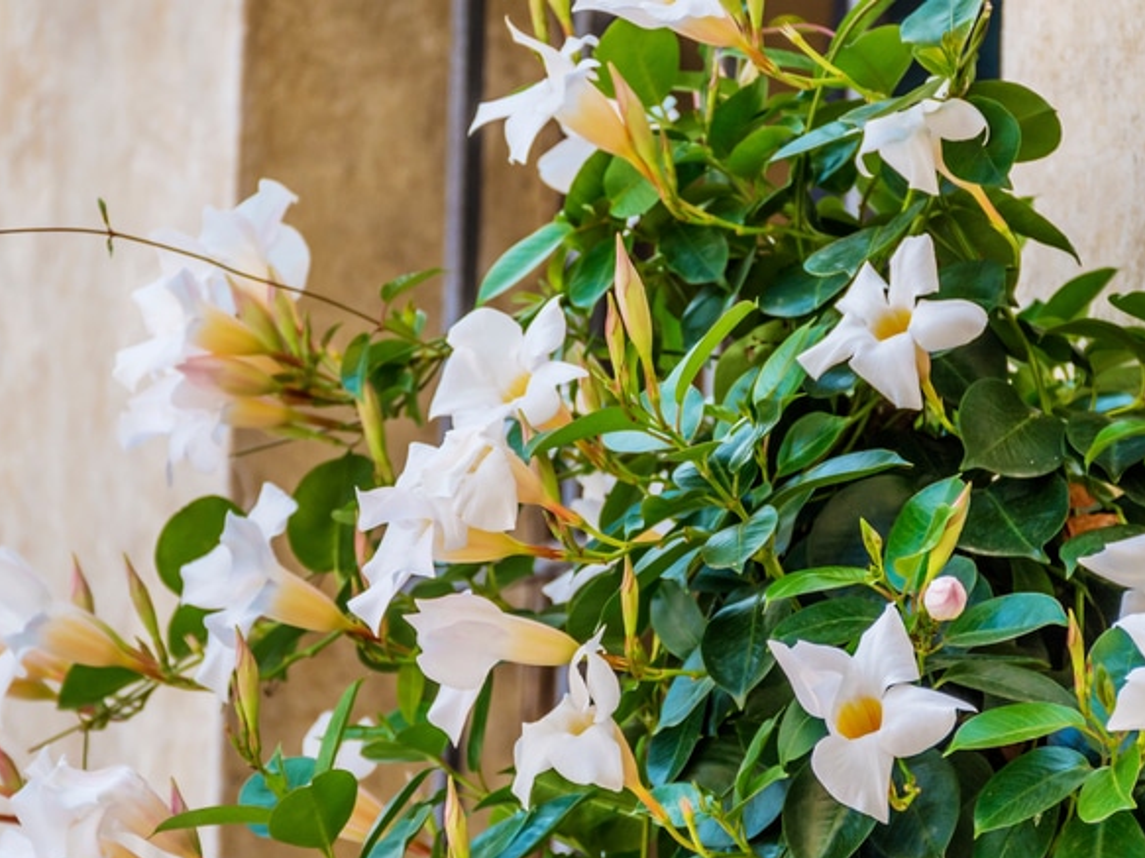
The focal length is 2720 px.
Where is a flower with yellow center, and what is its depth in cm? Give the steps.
Location: (867, 709)
Opposite edges: (863, 635), (886, 821)
Apparent span = sqrt((886 - 863)**2 + (821 - 635)**2) = 187 px
Physical span ~ 5.6 cm
Distance from the camera = focal length * physical span / apparent span = 2720 * 5.6 / 187 = 81.5 cm
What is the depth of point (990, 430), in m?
0.902
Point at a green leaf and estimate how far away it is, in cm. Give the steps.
Location: (1014, 725)
Opposite edges: (951, 739), (1079, 713)
Apparent span = sqrt((1079 - 951)**2 + (739 - 713)**2) = 131 px
Physical span ~ 4.0 cm
Distance from the camera = focal length * physical span / apparent span = 2720 * 4.0 / 131 = 83.1 cm
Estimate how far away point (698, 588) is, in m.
0.956
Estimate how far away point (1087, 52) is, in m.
1.184
